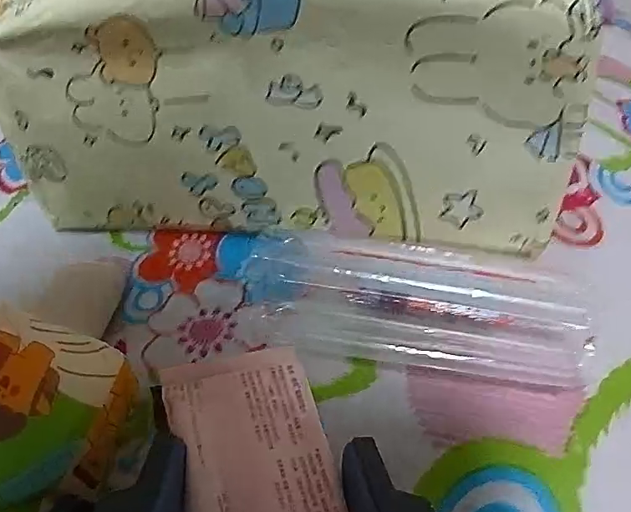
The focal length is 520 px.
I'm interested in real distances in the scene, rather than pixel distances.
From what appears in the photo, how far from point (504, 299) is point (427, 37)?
0.250ft

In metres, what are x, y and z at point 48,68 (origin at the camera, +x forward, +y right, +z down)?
(0.137, -0.080, -0.061)

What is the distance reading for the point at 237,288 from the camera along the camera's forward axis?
0.173m

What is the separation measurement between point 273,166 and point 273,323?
0.050 m

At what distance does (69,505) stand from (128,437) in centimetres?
3.2

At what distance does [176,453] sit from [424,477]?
0.209ft

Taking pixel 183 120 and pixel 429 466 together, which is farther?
pixel 183 120

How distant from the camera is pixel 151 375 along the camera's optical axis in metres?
0.147

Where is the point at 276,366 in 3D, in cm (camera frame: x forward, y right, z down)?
(13.7, -1.0, 3.0)

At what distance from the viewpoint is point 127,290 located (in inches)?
6.78

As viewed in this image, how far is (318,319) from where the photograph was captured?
0.159 meters

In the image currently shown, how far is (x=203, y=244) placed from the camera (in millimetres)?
186

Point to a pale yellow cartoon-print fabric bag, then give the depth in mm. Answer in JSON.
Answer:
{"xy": [294, 118], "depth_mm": 148}

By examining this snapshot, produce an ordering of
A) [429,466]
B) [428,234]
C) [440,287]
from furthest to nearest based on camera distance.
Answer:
1. [428,234]
2. [440,287]
3. [429,466]

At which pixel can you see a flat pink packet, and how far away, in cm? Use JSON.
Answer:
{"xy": [269, 502], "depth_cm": 10.6}

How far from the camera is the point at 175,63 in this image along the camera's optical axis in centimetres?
13.8

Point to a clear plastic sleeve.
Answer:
(419, 310)

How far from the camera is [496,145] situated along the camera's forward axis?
0.145 metres

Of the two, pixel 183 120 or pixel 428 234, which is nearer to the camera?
pixel 183 120

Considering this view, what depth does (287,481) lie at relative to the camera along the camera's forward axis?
11.0 cm
